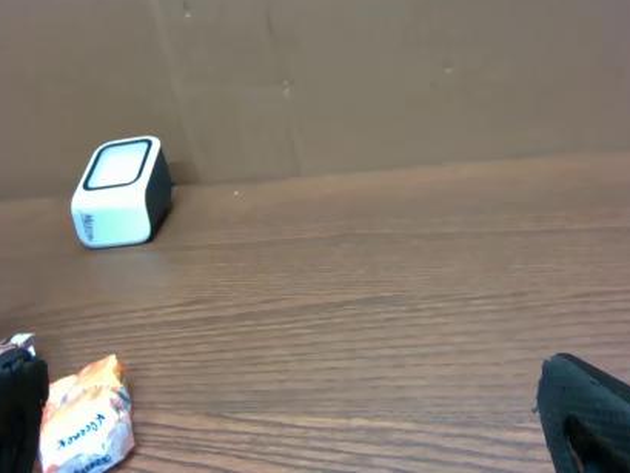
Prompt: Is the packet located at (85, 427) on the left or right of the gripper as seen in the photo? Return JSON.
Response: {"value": "left"}

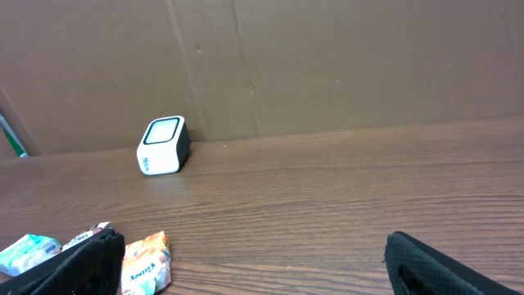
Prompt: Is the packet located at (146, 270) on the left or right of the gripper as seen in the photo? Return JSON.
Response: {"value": "left"}

